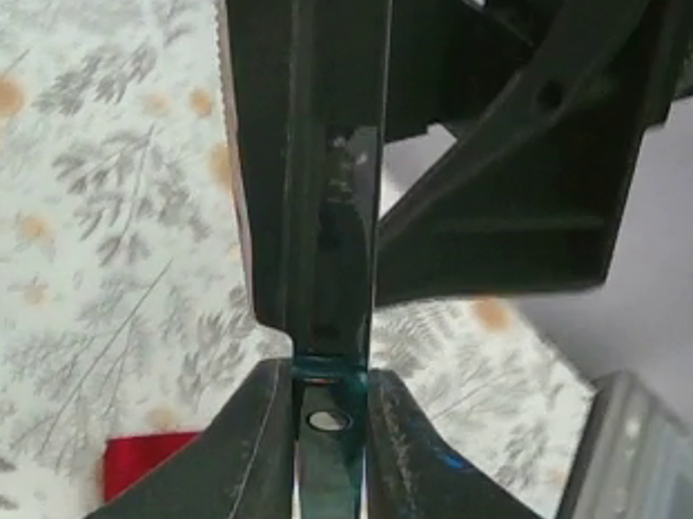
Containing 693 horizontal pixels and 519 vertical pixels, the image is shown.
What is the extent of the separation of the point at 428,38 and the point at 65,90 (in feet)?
1.109

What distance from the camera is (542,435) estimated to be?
0.681m

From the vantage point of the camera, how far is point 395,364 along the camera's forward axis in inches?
24.41

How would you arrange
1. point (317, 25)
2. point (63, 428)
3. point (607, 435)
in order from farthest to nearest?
point (607, 435) > point (63, 428) > point (317, 25)

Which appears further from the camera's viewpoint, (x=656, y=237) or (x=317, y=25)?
(x=656, y=237)

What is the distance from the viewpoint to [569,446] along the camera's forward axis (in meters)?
0.695

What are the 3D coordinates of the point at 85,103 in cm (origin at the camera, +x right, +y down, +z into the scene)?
(-16.6, -9.9, 55.5)

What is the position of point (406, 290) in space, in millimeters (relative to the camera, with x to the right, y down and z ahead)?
(17, 9, 251)

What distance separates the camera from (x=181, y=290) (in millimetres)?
537

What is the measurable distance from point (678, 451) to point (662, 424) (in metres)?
0.027

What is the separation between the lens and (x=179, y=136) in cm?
59.2

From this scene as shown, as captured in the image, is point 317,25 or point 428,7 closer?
point 317,25

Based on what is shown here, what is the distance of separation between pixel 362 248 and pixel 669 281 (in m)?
0.636

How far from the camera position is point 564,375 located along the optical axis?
0.731 m

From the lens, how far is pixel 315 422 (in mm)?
142

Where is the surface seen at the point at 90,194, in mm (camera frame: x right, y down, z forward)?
(-155, -39, 528)

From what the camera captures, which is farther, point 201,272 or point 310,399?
point 201,272

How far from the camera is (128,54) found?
0.595 metres

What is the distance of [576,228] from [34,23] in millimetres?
435

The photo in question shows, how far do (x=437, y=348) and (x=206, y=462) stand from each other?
1.854ft

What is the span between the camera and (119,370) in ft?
1.600

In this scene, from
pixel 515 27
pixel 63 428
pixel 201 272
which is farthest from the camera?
pixel 201 272

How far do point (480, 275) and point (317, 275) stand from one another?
133 millimetres
